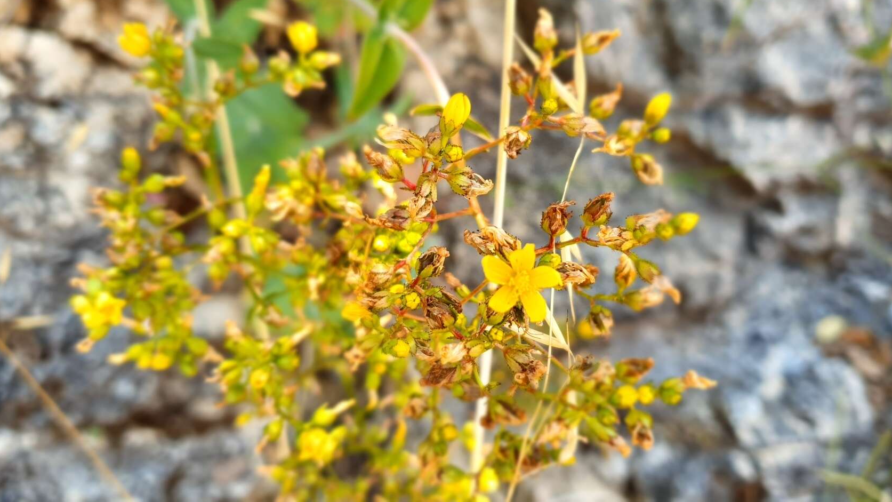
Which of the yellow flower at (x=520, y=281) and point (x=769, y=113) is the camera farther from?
point (x=769, y=113)
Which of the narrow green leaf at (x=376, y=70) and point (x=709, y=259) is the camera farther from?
point (x=709, y=259)
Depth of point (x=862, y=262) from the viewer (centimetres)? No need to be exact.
31 centimetres
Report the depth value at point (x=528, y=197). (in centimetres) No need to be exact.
32 centimetres
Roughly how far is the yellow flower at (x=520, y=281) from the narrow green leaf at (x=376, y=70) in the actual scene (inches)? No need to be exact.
5 inches
